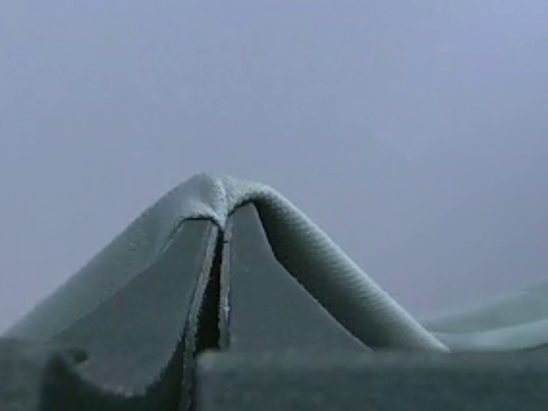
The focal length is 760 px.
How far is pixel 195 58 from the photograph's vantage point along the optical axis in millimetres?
692

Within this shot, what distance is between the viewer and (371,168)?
2.812 feet

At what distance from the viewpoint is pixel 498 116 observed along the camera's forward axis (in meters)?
0.916

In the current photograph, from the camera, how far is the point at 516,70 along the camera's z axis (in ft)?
2.932

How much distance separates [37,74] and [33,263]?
186mm

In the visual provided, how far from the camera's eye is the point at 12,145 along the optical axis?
64.9 centimetres

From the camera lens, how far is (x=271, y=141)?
77.5cm

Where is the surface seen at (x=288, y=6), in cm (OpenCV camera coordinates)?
(1.4, -19.1, 71.2)

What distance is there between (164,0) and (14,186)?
21.2 cm

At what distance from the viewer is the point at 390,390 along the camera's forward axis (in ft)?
0.109

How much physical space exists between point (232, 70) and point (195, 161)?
0.097 metres

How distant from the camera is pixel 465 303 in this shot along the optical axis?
1049mm

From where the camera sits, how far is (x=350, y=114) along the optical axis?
807 millimetres

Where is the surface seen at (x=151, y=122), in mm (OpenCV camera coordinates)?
(-115, -78, 702)

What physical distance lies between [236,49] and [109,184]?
0.175 meters

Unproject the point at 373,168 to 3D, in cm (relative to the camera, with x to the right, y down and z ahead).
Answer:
(11.2, -4.3, 85.9)
